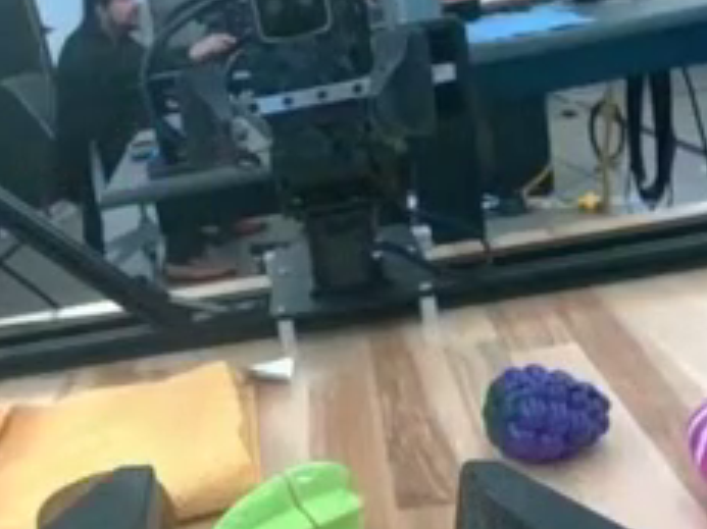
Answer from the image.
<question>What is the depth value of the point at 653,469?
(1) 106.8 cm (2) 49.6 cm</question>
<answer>2</answer>
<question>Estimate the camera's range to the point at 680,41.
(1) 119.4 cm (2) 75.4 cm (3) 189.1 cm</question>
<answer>1</answer>
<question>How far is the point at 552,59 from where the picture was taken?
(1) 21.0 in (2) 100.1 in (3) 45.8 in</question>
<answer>3</answer>
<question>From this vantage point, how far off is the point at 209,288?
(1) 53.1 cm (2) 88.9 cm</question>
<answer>2</answer>
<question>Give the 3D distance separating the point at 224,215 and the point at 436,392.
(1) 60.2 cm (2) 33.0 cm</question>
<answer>1</answer>
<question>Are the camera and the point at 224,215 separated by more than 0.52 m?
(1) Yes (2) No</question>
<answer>1</answer>
